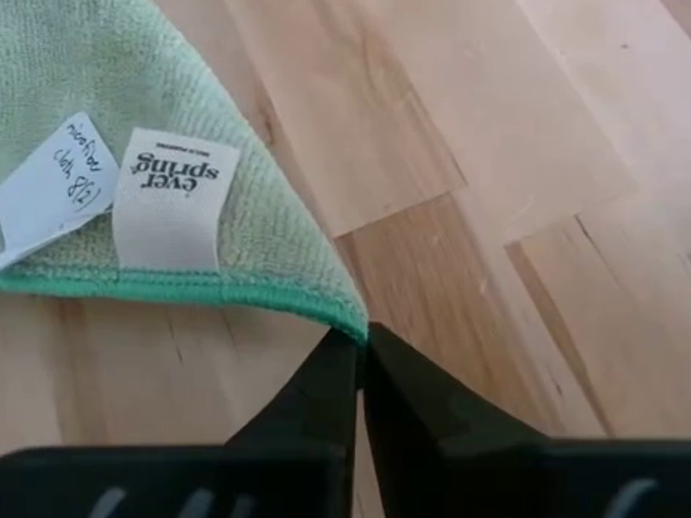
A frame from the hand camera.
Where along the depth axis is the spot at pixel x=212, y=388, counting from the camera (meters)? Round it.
about 0.13 meters
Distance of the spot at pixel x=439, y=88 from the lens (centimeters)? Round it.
about 16 centimeters
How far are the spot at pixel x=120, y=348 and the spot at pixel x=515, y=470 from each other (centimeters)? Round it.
about 12 centimeters
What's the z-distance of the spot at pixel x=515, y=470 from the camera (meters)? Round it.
about 0.04 meters
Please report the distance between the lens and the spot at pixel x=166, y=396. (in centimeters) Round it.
about 13 centimeters
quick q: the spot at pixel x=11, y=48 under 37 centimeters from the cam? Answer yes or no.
yes
